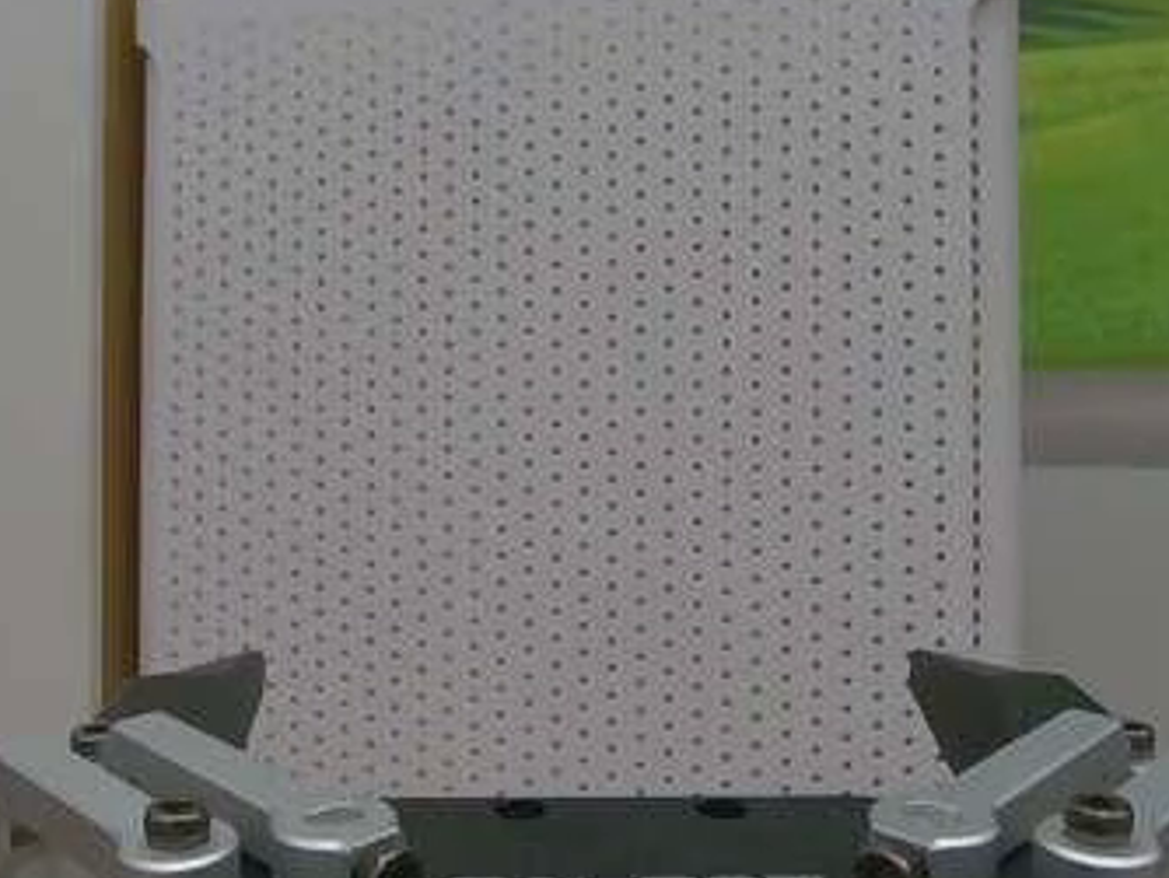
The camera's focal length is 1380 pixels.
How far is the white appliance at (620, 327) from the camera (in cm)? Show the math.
Actual size ≈ 51.8 cm
Edge pixels: (150, 330), (1018, 325)
Size in the image = √((1018 − 150)² + (330 − 325)²) = 868 px
Distance from the camera = focal length × actual size / size in the image = 1380 × 51.8 / 868 = 82.4 cm
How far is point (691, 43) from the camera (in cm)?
78.7
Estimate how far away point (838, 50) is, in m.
0.766
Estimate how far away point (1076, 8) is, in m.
1.178
